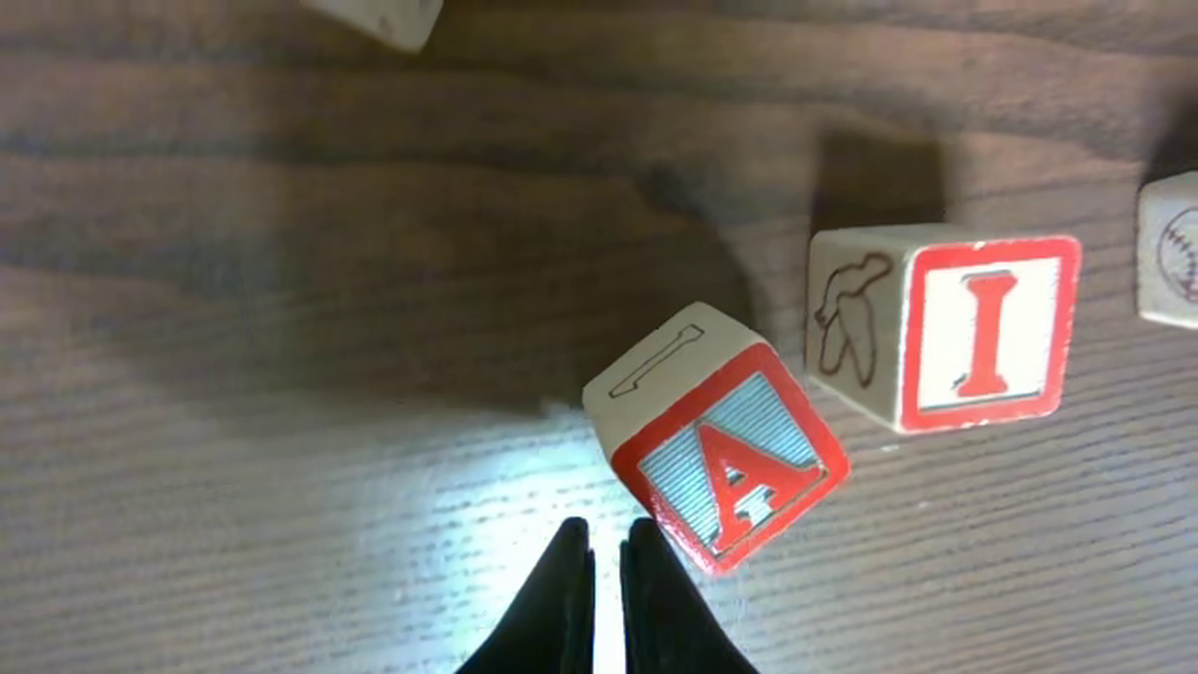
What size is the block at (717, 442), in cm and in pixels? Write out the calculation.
Physical size ≈ 4.0 cm
Edges: (641, 341), (783, 529)
Size in pixels = sqrt((783 - 641)^2 + (529 - 341)^2) = 236 px
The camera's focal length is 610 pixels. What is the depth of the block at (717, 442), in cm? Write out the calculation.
Distance = focal length * physical size / size in pixels = 610 * 4.0 / 236 = 10.3 cm
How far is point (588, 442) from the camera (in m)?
0.119
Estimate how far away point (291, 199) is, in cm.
10.0
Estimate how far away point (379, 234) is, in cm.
10.3
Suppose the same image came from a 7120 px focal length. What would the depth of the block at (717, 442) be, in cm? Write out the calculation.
Distance = focal length * physical size / size in pixels = 7120 * 4.0 / 236 = 120.7 cm
